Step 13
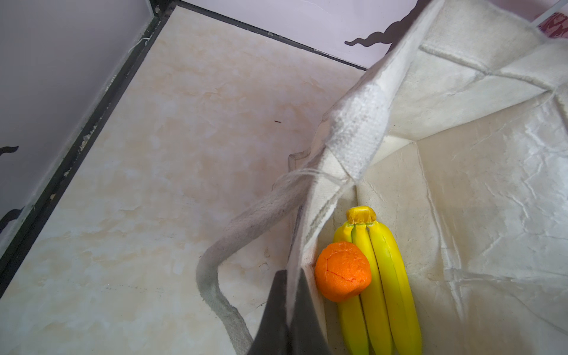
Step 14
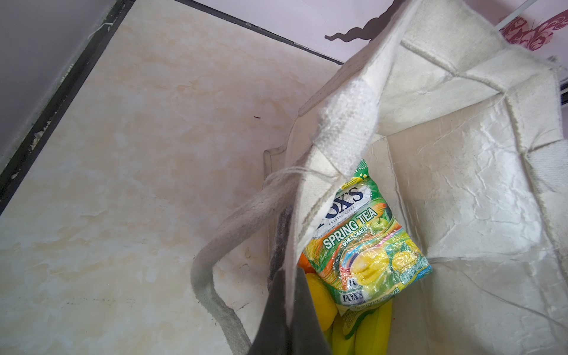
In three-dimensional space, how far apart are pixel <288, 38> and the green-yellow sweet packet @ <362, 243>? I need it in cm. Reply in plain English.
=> I get 49.6 centimetres.
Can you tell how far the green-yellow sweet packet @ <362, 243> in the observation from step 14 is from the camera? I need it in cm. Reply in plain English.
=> Approximately 23.4 centimetres.
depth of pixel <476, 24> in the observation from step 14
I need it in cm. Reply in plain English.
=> Approximately 10.9 centimetres.
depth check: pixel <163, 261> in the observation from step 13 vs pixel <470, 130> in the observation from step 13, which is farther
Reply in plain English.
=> Farther: pixel <163, 261> in the observation from step 13
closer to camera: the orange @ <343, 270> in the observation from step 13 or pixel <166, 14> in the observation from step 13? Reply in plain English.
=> The closer one is the orange @ <343, 270> in the observation from step 13.
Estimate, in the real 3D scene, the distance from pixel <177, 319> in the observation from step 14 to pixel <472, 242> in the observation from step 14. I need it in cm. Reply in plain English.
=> roughly 35.8 centimetres
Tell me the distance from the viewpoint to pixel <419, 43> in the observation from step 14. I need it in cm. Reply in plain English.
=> About 11.6 centimetres from the camera.
